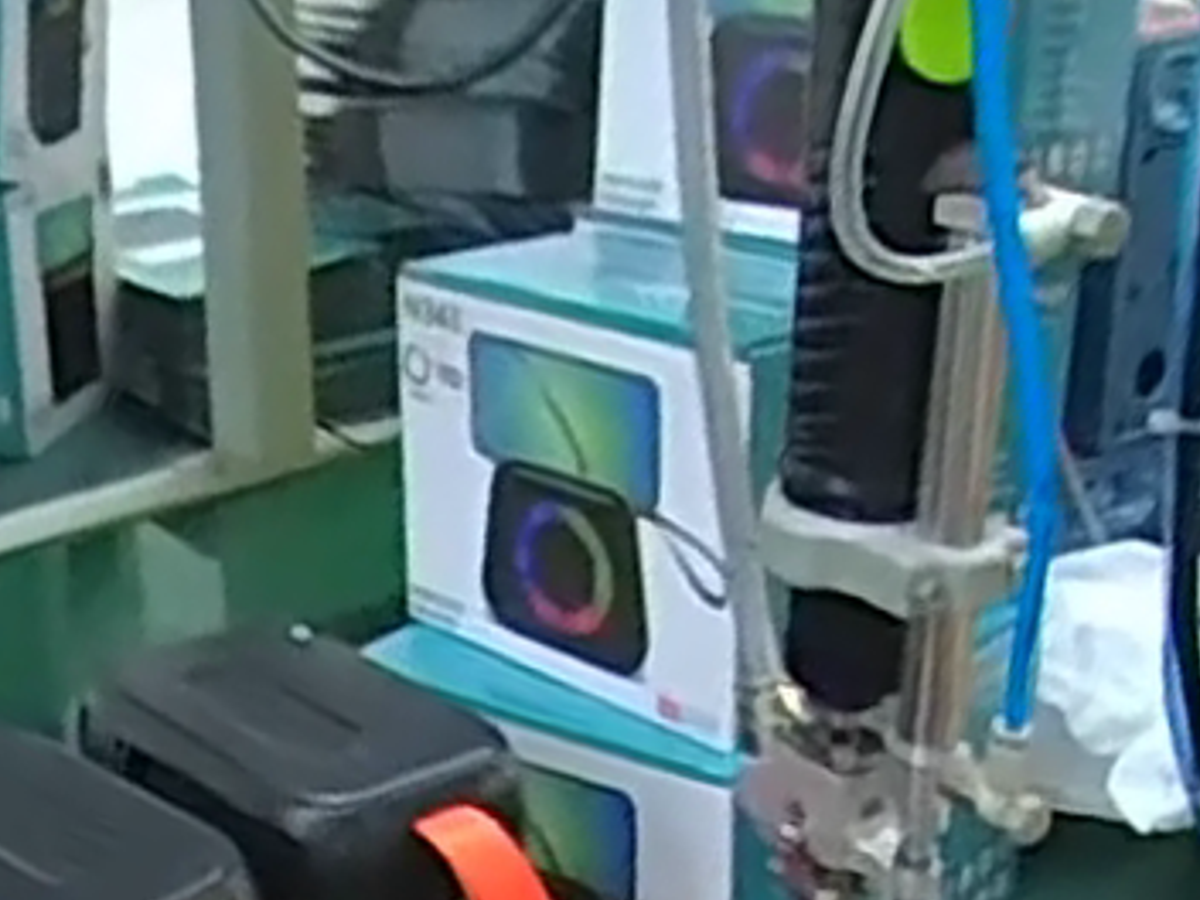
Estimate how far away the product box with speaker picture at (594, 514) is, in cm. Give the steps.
Endpoints: (611, 215), (611, 705)
Real size ≈ 14.6 cm
Size in pixels = 705 − 215 = 490 px
Focal length ≈ 2090 px
Depth = focal length × real size ÷ size in pixels = 2090 × 14.6 ÷ 490 = 62.3 cm
